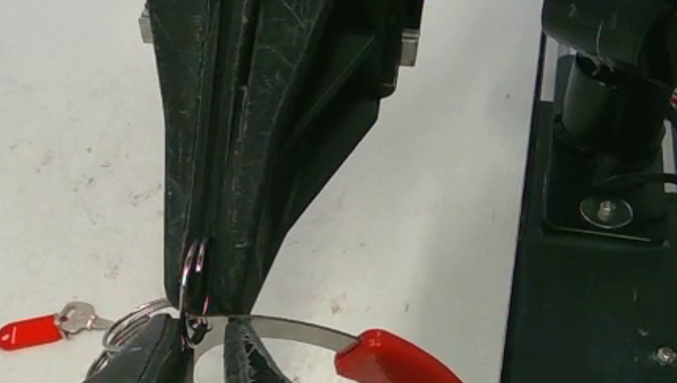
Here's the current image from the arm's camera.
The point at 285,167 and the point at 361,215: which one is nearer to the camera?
That's the point at 285,167.
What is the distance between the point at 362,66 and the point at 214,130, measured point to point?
About 4.6 cm apart.
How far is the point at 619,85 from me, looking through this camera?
That's 46.2 cm.
